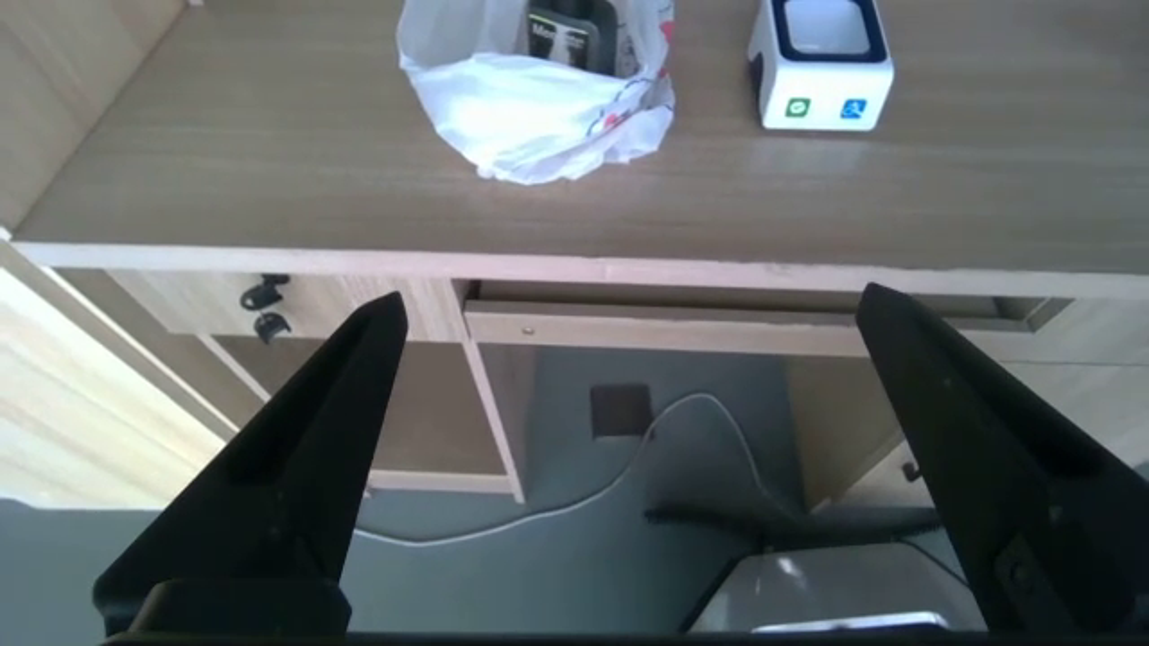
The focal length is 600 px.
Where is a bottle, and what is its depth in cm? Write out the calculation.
Pixel: (584, 51)
Opposite edges: (528, 38), (616, 38)
Size in pixels = 616 - 528 = 88 px
Real size ≈ 6.6 cm
Depth = focal length * real size / size in pixels = 600 * 6.6 / 88 = 45.0 cm
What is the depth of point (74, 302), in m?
0.485
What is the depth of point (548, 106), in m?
0.417
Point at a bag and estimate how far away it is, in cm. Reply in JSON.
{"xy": [544, 119], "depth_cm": 42.1}
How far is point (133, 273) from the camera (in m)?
0.477
